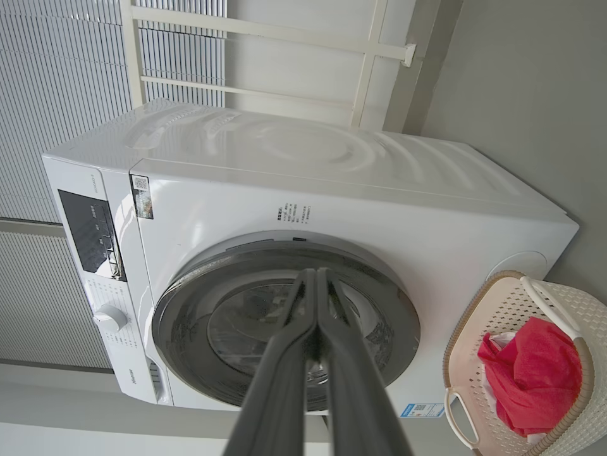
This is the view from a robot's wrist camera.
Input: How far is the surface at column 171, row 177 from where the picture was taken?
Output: Close to 17.2 inches.
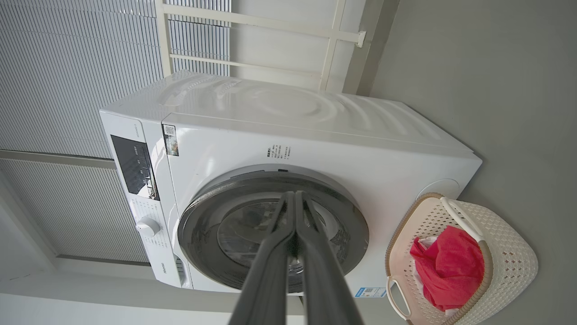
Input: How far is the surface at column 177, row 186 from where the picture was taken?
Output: Close to 20.0 inches.
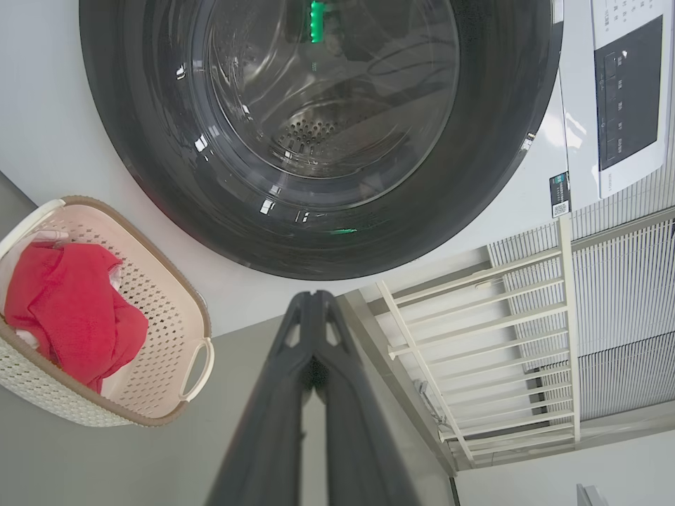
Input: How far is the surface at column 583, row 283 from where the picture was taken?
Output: Close to 73.2 inches.
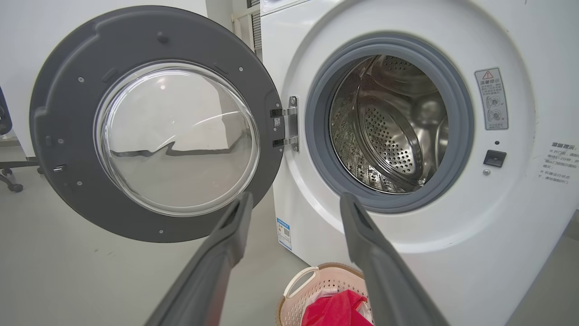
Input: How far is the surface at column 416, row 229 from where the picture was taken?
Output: Close to 16.8 inches.
